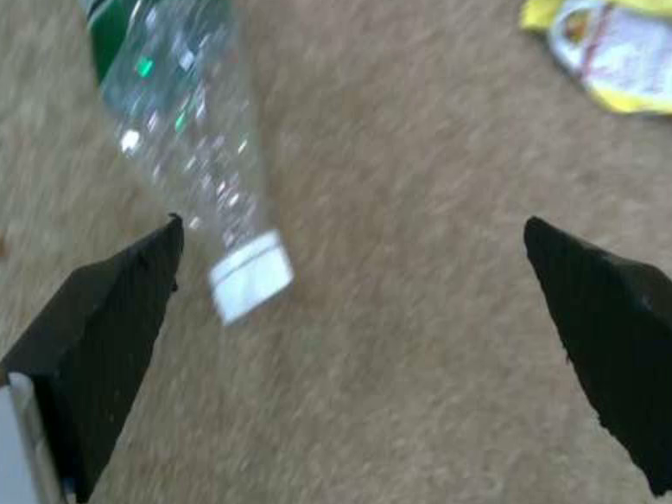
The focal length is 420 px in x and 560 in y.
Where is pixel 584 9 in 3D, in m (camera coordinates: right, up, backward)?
(0.132, 0.096, -0.222)

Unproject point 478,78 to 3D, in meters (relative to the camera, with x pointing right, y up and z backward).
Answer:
(0.070, 0.064, -0.207)

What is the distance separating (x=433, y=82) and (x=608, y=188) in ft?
0.317

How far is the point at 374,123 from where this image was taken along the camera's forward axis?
198mm

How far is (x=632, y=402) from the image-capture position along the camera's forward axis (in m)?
0.086

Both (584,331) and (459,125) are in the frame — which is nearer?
(584,331)

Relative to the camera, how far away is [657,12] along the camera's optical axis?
22.7 cm

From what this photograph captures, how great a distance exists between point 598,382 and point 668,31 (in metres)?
0.213

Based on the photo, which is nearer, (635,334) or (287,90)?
(635,334)

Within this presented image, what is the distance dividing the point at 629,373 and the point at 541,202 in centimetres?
12.5

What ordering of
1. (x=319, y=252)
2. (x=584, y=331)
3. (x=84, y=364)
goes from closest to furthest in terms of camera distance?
(x=84, y=364) < (x=584, y=331) < (x=319, y=252)

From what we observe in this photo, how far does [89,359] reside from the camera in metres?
0.076

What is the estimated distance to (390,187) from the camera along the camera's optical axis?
0.195m

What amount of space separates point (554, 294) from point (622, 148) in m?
0.148

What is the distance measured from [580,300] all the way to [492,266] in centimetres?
9.6

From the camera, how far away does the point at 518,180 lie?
0.200 meters

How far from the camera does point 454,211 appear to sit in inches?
7.73

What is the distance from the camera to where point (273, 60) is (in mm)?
198

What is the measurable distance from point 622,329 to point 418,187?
11.5 cm

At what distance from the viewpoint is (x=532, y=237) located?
12.3 centimetres

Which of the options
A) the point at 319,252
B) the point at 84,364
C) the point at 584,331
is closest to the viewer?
the point at 84,364

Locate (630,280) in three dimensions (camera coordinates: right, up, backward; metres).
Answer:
(0.062, -0.004, -0.089)

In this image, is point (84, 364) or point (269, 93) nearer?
point (84, 364)
